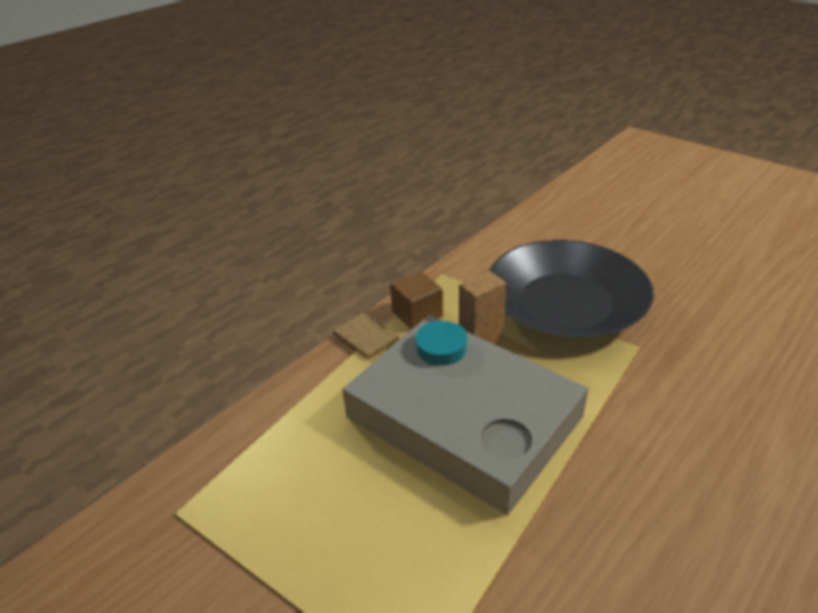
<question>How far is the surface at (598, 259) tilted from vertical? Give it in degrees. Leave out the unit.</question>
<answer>56</answer>
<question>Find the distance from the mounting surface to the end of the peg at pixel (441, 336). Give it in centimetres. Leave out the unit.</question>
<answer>1.2</answer>
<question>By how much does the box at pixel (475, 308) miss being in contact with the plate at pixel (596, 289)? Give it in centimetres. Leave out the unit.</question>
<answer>0.7</answer>
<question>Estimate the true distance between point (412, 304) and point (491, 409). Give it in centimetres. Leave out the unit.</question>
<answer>14.3</answer>
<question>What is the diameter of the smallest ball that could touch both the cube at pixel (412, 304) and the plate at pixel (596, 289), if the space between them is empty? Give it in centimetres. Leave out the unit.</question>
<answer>4.3</answer>
